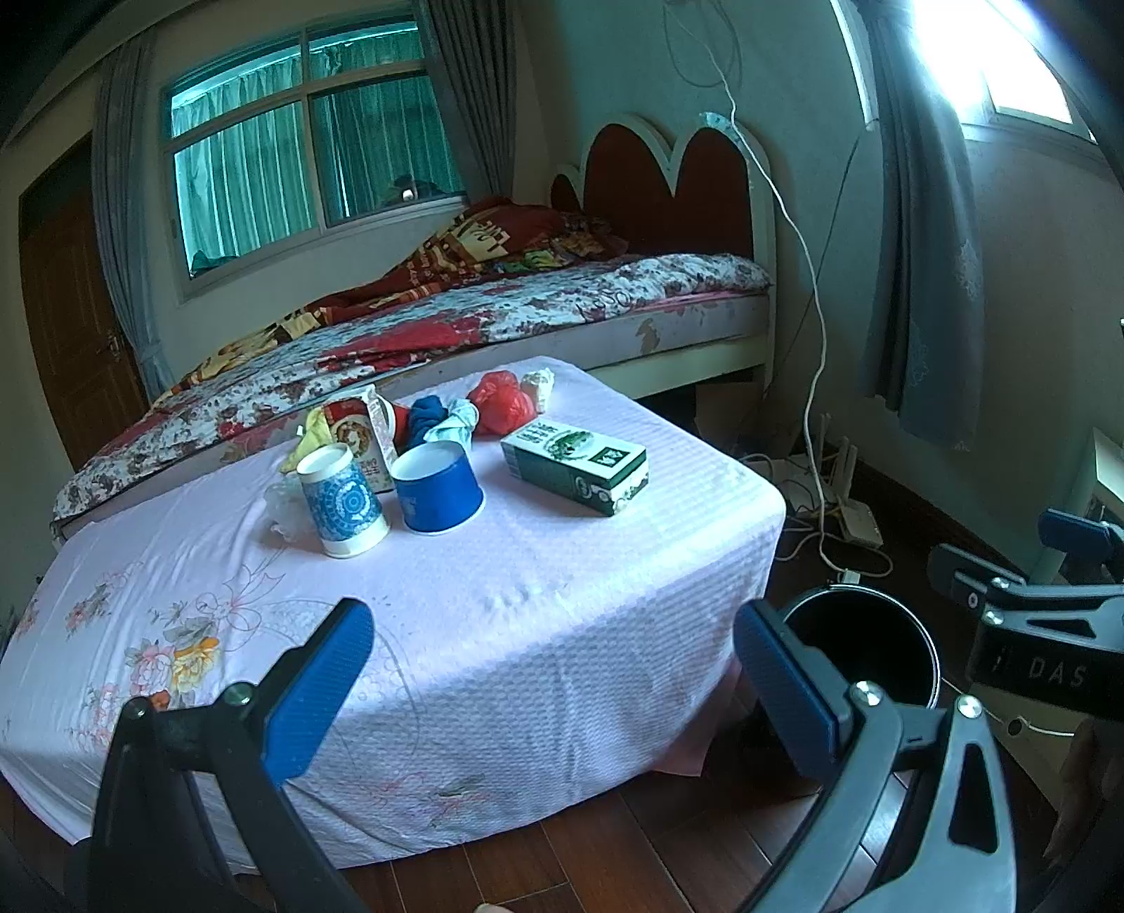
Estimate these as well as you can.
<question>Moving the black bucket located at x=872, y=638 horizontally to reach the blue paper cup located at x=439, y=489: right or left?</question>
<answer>left</answer>
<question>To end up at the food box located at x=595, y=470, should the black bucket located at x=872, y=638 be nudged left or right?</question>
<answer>left</answer>
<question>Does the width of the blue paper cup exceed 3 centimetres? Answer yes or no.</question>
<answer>yes</answer>
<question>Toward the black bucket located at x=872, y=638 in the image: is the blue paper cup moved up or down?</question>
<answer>down</answer>
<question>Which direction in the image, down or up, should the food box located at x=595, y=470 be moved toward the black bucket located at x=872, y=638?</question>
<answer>down</answer>
